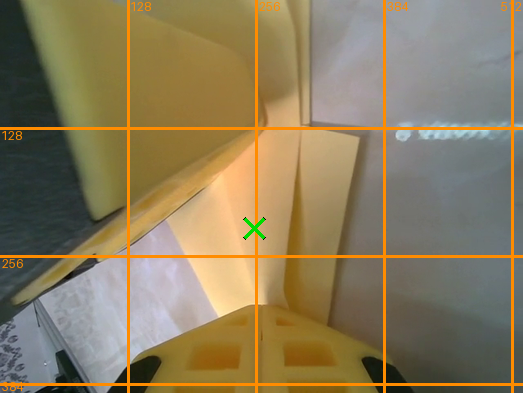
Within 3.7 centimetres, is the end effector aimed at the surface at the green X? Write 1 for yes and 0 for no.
1

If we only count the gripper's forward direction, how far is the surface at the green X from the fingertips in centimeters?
1.4

